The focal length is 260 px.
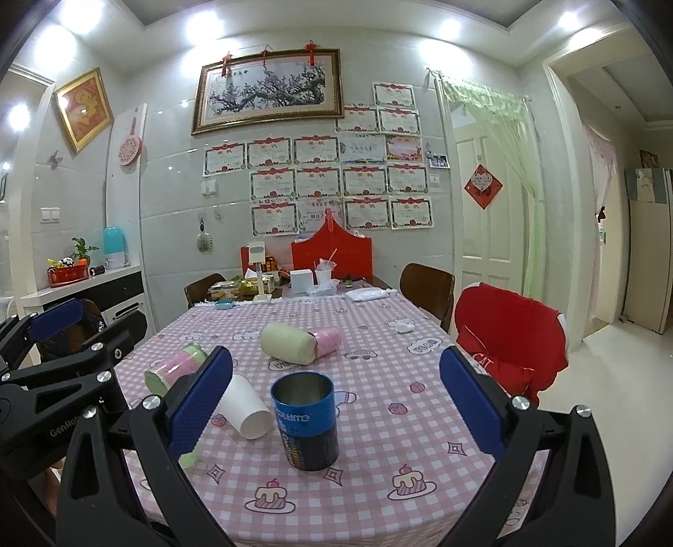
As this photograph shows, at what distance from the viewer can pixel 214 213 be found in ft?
4.66

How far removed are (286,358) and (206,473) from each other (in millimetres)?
292

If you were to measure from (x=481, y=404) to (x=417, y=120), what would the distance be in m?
1.77

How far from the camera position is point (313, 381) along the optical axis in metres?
0.27

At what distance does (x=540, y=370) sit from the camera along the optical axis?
0.42 m

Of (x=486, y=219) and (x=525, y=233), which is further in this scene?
(x=486, y=219)

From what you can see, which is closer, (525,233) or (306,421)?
(306,421)

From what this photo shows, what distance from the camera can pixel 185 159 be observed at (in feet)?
4.39

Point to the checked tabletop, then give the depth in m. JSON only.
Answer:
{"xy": [379, 358], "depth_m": 0.516}

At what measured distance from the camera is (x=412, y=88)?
4.483 feet

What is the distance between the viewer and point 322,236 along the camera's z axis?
128.3 cm

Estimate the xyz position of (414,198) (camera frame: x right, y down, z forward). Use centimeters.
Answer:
(48.7, -46.9, 150.0)

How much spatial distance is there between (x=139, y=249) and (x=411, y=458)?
6.063 feet

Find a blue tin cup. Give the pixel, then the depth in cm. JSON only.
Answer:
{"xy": [306, 421], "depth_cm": 22.0}

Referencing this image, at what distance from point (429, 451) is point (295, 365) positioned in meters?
0.32

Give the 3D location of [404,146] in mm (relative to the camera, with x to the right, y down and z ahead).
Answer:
(430, -802, 1438)

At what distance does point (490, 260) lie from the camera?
2.11m

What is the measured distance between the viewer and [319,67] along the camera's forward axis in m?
1.28

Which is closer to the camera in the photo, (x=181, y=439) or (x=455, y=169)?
(x=181, y=439)
